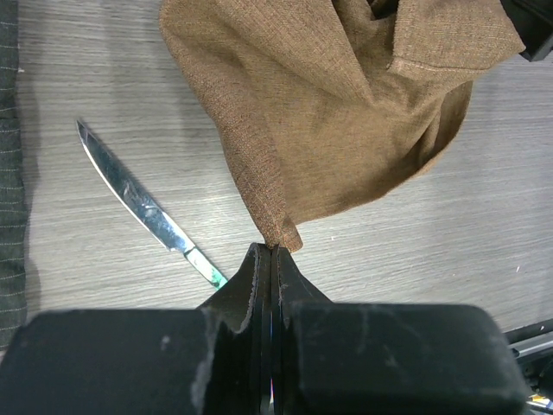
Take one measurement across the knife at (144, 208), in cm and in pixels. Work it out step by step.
Real size ≈ 1.9 cm
Opposite edges: (135, 217), (154, 199)
Size in pixels = sqrt((154 - 135)^2 + (217 - 199)^2) = 26 px
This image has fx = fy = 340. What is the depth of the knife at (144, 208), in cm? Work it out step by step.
Depth = focal length * real size / size in pixels = 340 * 1.9 / 26 = 24.8 cm
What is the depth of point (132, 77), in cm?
23.1
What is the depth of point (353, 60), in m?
0.205
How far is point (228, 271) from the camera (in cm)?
29.5
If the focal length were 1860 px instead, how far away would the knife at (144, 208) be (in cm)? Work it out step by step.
Depth = focal length * real size / size in pixels = 1860 * 1.9 / 26 = 135.9 cm
